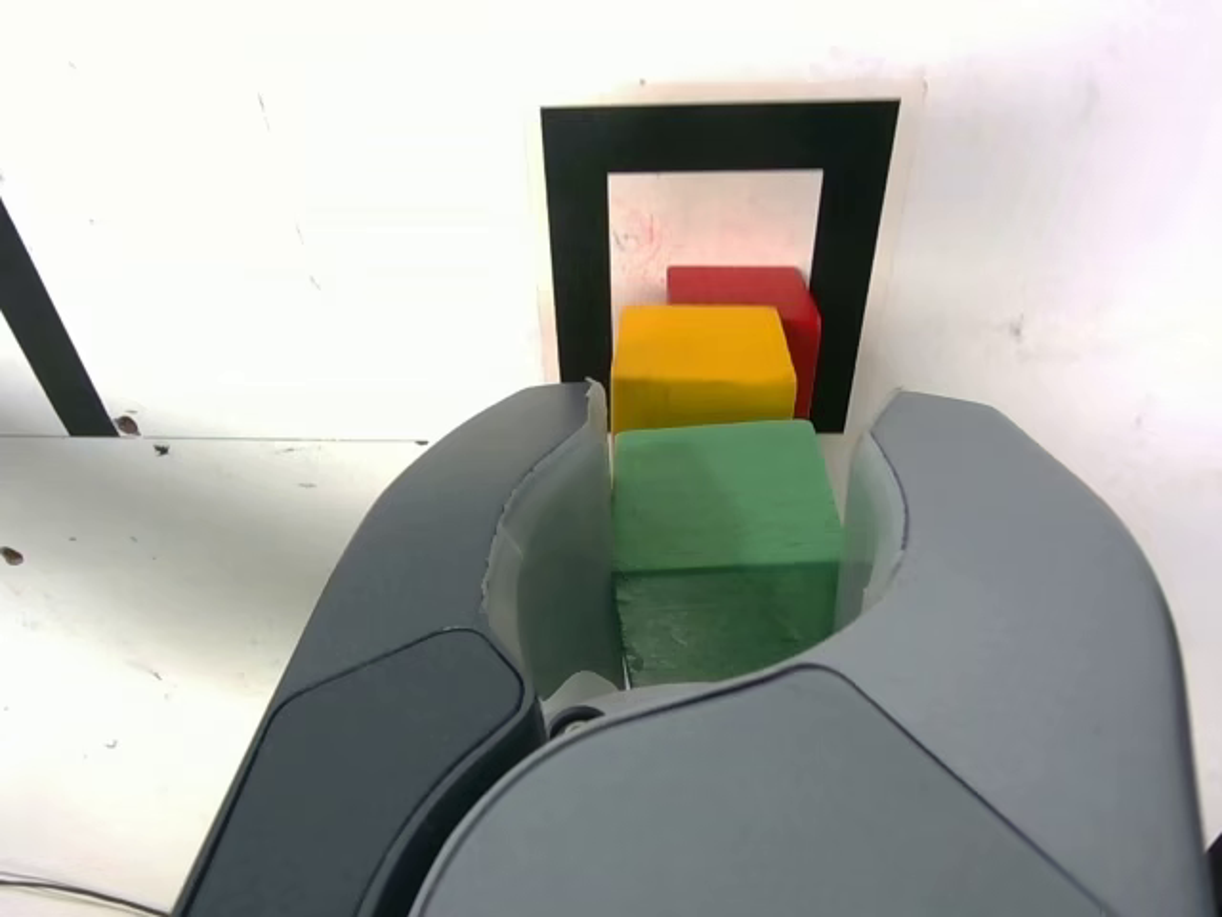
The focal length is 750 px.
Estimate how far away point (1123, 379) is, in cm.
24.0
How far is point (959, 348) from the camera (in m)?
0.237
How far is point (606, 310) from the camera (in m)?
0.238
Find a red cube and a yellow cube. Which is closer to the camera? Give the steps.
Red cube: pixel (755, 287), depth: about 21.6 cm
Yellow cube: pixel (701, 365), depth: about 16.5 cm
Comparison: 16.5 < 21.6
Answer: yellow cube
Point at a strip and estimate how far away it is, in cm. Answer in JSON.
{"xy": [48, 335], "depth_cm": 25.5}
